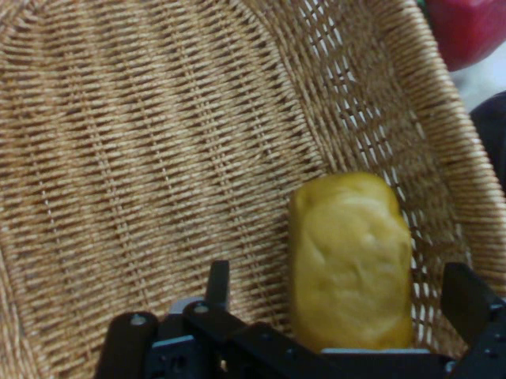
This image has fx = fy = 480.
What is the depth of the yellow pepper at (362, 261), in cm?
20.2
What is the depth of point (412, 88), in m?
0.213
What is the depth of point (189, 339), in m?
0.123
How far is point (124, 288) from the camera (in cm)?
24.5
